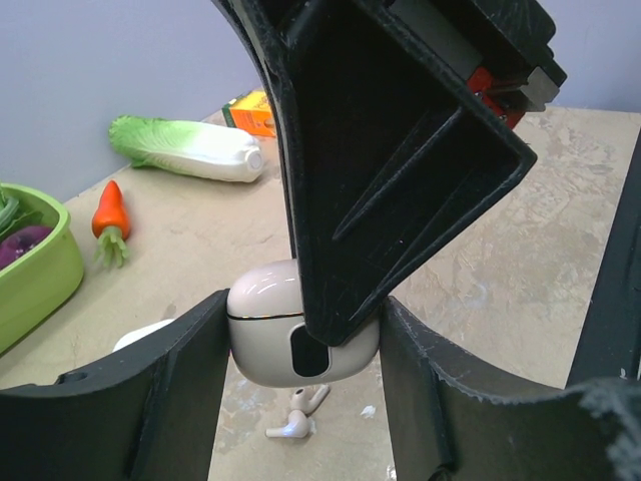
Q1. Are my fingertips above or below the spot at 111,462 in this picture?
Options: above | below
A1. above

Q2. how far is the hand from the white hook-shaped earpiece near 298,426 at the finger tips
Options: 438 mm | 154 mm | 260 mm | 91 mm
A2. 154 mm

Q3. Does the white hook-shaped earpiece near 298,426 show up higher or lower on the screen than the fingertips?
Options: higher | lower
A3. lower

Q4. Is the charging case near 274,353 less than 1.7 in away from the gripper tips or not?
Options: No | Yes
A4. Yes

